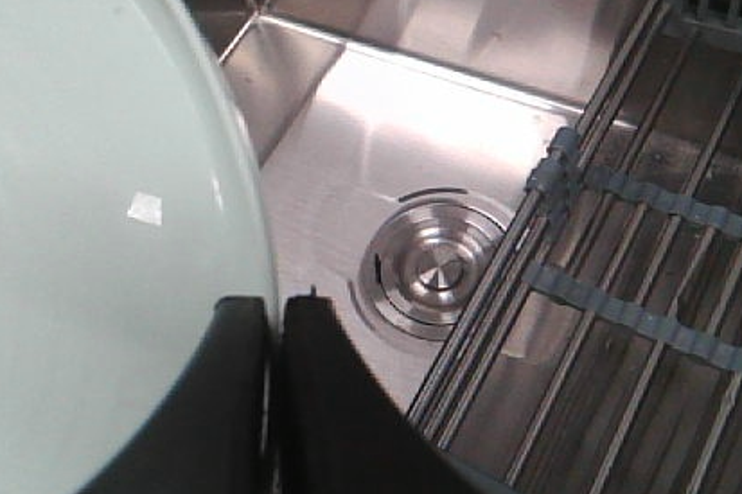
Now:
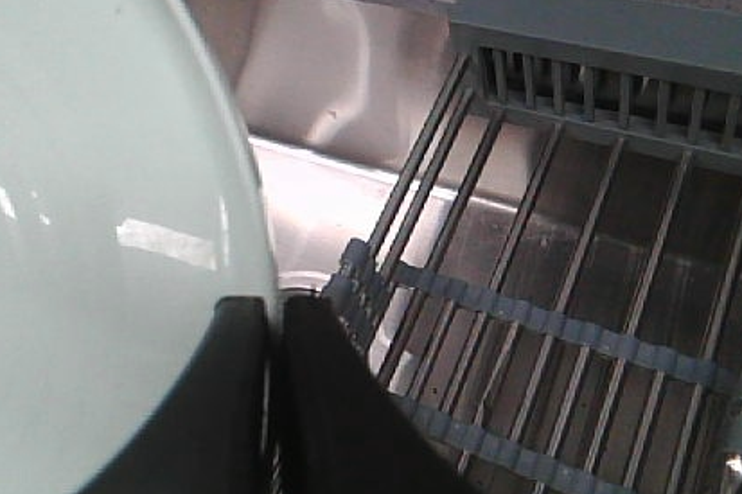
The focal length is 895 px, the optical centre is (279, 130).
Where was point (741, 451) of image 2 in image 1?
out of view
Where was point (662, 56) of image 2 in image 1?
out of view
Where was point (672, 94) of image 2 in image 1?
out of view
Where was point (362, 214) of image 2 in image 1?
[518, 136]
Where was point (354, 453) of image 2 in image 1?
on the gripper
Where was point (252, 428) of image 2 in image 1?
on the gripper
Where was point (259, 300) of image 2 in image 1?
on the gripper
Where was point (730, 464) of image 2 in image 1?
out of view
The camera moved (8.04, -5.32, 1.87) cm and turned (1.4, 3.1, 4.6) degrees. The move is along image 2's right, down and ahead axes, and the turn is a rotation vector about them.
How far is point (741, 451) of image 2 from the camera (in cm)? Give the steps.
Match in image 1: out of view, so can't triangulate
Estimated depth ≈ 31.5 cm
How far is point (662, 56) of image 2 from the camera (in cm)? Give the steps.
Match in image 1: out of view, so can't triangulate
Estimated depth ≈ 42.8 cm
